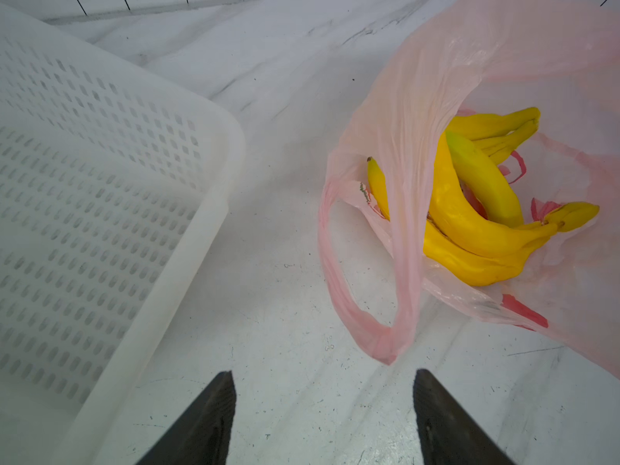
Prompt: If I pad the canvas so the bananas seen at (x=469, y=225) ends up centred, which side needs no padding, right or left? Answer in JSON.
Response: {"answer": "left"}

Prompt: Should a rope on the white perforated basket seen at (x=51, y=201) be pulled leftwards to centre it in the frame? Answer in JSON.
Response: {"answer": "no"}

Prompt: Which way should the white perforated basket seen at (x=51, y=201) slide to get farther from the centre of the photo, right or left? Answer in JSON.
Response: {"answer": "left"}

Prompt: If the camera swivels sideways, in which direction, right or left, does the bananas seen at (x=469, y=225) get centred before it is lost? Answer in JSON.
Response: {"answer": "right"}

